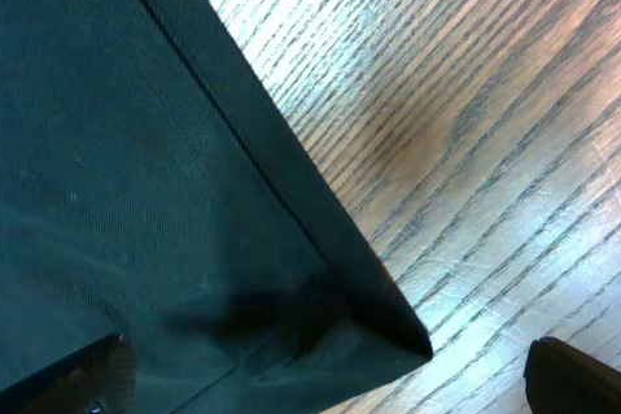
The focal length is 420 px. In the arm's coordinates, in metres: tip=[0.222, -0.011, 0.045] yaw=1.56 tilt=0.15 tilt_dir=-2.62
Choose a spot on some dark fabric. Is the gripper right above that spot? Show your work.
Dark fabric: pixel (132, 213)
Where the gripper would land: (342, 256)
Error right in the image: about -0.076 m
Error up in the image: about 0.013 m
Image right, in the arm's axes = (cos(yaw), sin(yaw)) = (cos(1.56), sin(1.56)) = (0.011, 1.000)
Image up, in the arm's axes = (-sin(yaw), cos(yaw)) = (-1.000, 0.011)
Move = error right * image right + error up * image up = -0.076 * (0.011, 1.000) + 0.013 * (-1.000, 0.011) = (-0.014, -0.076) m
Goal = tip + move = (0.222, -0.011) + (-0.014, -0.076) = (0.208, -0.087) m
Length of the move = sqrt((-0.014)^2 + (-0.076)^2) = 0.077 m
Lined up (within 0.02 m)? 0.077 >= 0.02, so no
